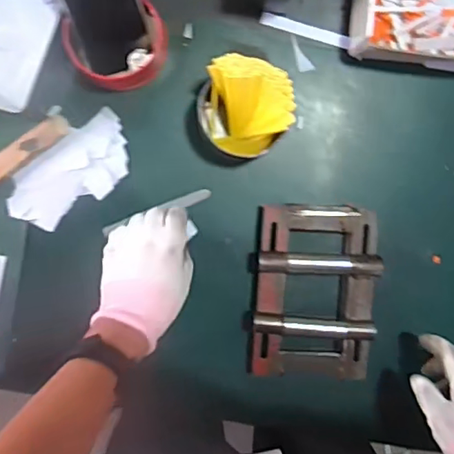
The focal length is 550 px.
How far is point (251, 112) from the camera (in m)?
0.561
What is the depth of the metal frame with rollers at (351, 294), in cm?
63.8
